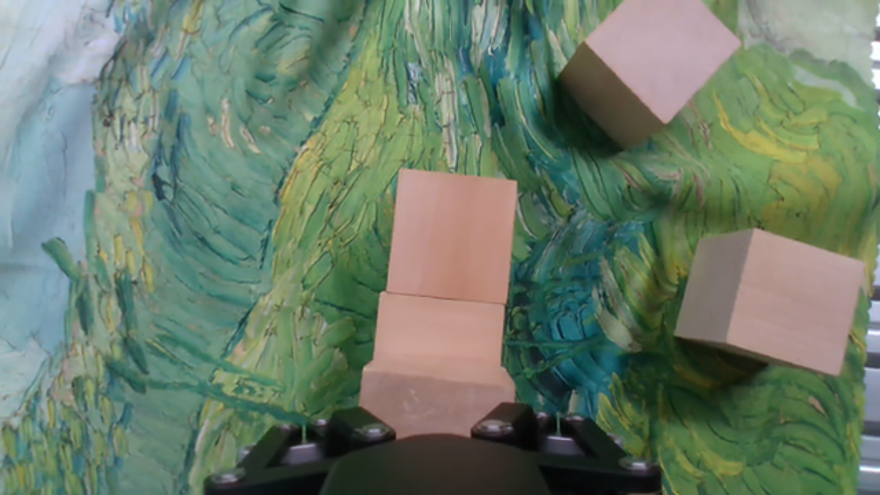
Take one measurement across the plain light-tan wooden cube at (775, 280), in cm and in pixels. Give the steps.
Real size ≈ 6.0 cm
Edges: (755, 356), (787, 240)
Size in pixels = √((787 − 755)² + (356 − 240)²) = 120 px
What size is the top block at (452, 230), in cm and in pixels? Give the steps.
Real size ≈ 5.9 cm
Edges: (446, 297), (458, 175)
Size in pixels = √((458 − 446)² + (297 − 175)²) = 123 px
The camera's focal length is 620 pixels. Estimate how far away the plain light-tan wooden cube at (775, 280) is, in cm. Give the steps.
Depth = focal length × real size / size in pixels = 620 × 6.0 / 120 = 31.0 cm
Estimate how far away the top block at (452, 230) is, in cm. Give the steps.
Depth = focal length × real size / size in pixels = 620 × 5.9 / 123 = 29.7 cm
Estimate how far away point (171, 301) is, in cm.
33.8
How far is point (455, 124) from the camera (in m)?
0.358
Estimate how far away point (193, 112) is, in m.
0.347
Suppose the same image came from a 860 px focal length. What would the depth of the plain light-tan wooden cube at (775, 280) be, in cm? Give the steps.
Depth = focal length × real size / size in pixels = 860 × 6.0 / 120 = 43.0 cm
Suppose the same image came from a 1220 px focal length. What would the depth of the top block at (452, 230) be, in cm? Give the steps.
Depth = focal length × real size / size in pixels = 1220 × 5.9 / 123 = 58.5 cm
